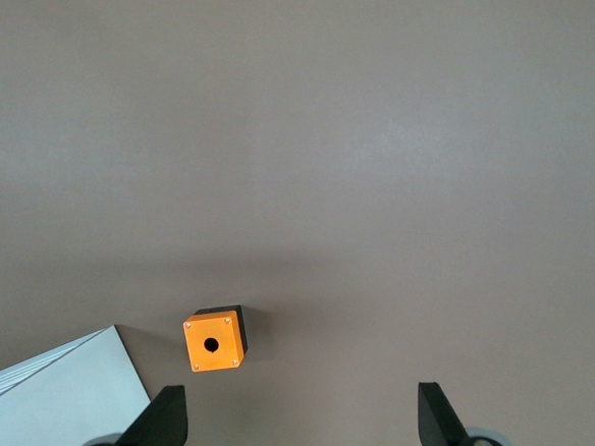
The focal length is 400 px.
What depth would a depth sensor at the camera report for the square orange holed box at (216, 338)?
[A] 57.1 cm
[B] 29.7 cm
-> A
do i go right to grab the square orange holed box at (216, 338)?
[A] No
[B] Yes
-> A
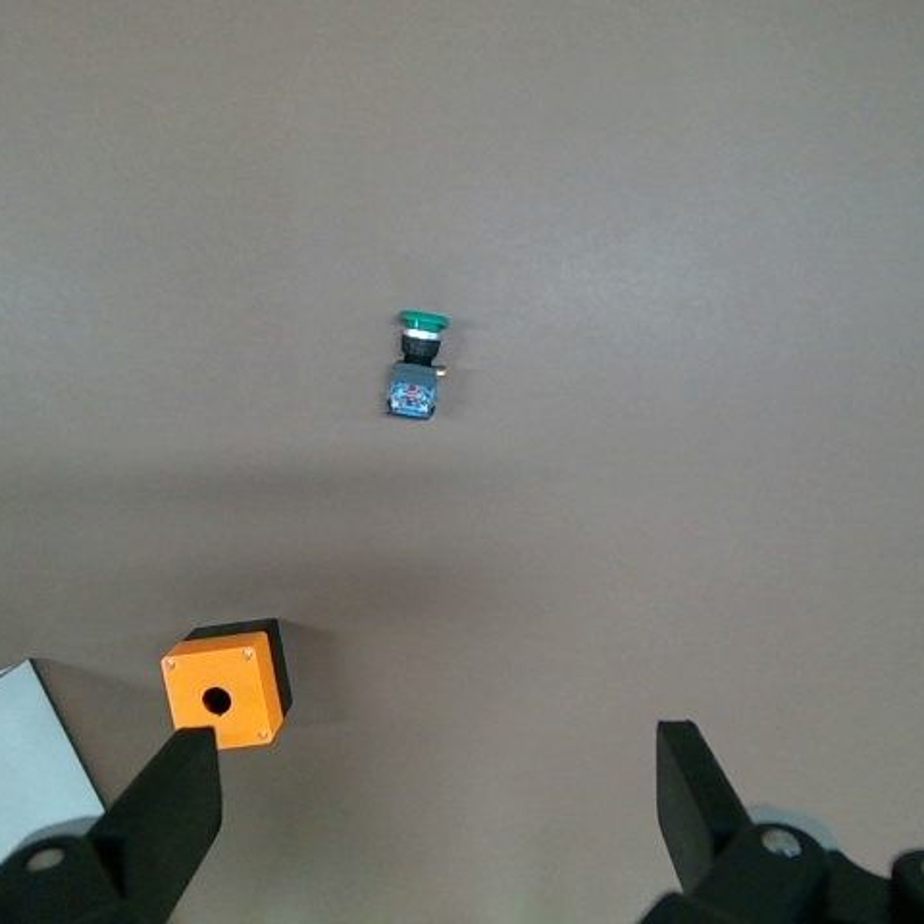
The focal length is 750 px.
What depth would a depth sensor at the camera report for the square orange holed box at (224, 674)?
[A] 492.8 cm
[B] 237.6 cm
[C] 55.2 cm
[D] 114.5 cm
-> C
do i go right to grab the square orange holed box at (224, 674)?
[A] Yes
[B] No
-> B
